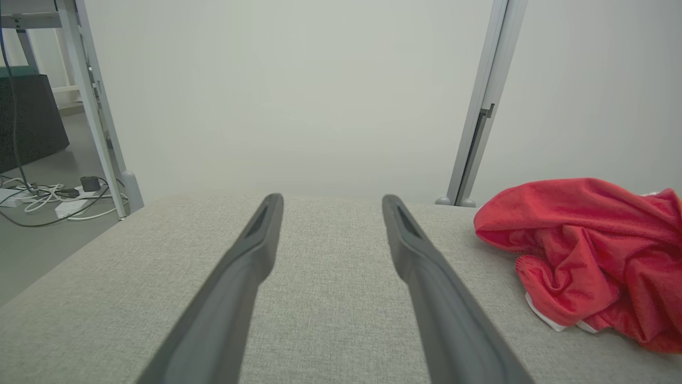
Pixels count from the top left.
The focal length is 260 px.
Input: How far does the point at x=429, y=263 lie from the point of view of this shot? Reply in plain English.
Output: It's about 2.9 in away.
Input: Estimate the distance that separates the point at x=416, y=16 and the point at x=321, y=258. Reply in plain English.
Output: My estimate is 22.1 in.
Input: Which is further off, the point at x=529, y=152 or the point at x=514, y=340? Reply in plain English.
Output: The point at x=529, y=152 is more distant.
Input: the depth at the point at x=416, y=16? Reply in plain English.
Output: About 22.3 in.
